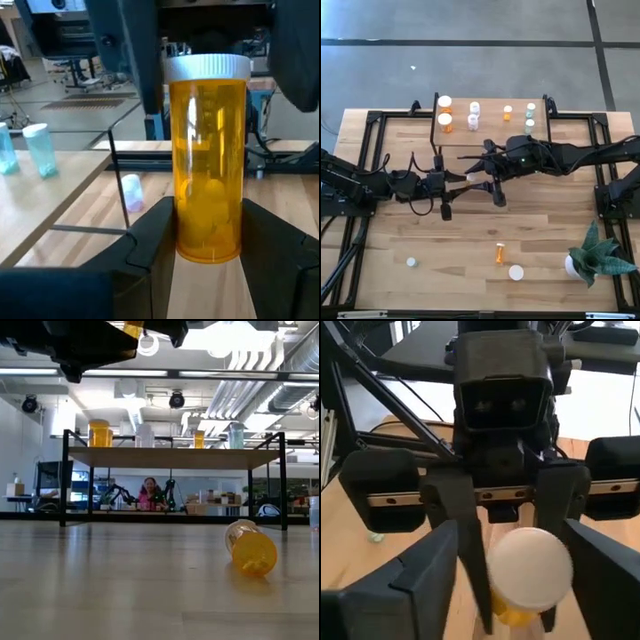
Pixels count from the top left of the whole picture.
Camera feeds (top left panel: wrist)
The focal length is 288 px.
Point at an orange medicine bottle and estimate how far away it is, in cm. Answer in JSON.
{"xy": [207, 168], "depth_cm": 8.9}
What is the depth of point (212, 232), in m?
0.09
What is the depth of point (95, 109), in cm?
403.6
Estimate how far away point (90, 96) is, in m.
4.73
